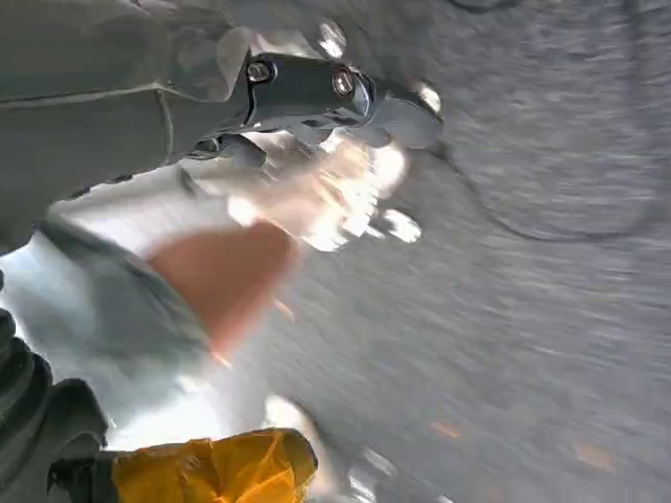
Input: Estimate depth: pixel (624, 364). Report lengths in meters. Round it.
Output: 0.65m
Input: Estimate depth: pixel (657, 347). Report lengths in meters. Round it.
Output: 0.61m
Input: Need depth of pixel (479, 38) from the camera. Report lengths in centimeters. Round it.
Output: 65cm
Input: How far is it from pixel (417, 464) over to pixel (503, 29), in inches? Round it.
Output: 37in
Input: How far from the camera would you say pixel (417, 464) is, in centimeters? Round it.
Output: 110cm
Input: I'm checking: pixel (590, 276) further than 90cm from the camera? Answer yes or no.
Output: no
